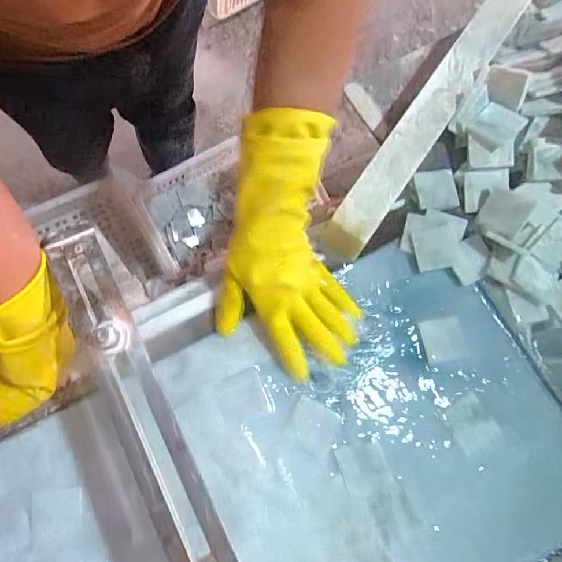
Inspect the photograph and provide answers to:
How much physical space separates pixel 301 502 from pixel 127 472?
0.183 metres

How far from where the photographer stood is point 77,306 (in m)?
0.336

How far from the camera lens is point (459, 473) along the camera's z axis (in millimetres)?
476

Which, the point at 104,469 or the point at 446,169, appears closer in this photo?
the point at 104,469

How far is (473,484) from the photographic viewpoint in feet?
1.544

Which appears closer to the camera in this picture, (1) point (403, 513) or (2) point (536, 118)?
(1) point (403, 513)

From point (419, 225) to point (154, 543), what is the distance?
0.475 metres

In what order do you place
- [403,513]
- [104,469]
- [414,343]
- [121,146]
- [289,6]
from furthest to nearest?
1. [121,146]
2. [414,343]
3. [403,513]
4. [104,469]
5. [289,6]

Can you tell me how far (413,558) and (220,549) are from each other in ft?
0.758

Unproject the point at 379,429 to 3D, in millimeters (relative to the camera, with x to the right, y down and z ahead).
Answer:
(107, 167, 479)

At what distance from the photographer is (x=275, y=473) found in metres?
0.436

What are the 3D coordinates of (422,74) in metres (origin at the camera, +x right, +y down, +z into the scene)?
(0.183, -0.275, 0.577)

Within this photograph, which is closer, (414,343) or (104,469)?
(104,469)

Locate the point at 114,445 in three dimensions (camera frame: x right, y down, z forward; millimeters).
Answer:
(-178, 174, 412)

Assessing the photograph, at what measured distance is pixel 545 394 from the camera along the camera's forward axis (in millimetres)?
519

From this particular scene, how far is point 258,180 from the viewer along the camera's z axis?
41.1 cm

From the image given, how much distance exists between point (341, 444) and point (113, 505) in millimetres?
250

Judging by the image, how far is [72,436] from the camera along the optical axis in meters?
0.408

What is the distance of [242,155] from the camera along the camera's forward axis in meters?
0.416

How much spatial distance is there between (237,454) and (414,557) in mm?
201

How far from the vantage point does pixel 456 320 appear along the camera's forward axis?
54.0cm

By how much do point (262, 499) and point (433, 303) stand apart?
309mm

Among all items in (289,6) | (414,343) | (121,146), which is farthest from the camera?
(121,146)
